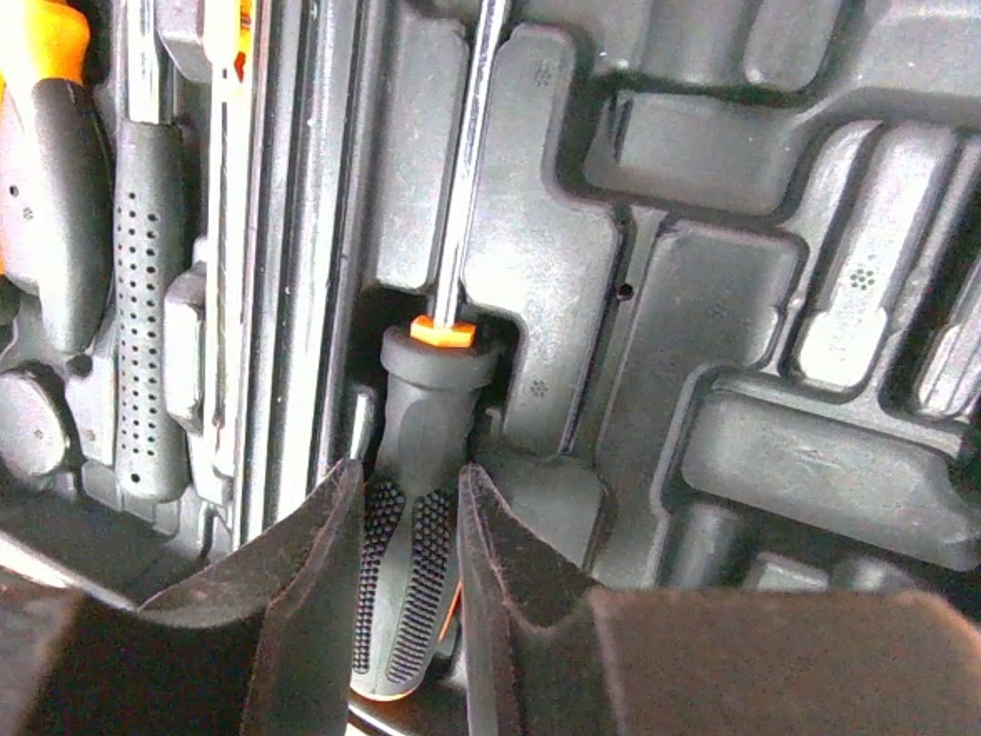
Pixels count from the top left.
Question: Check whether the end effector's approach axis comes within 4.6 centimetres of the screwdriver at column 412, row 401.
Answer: yes

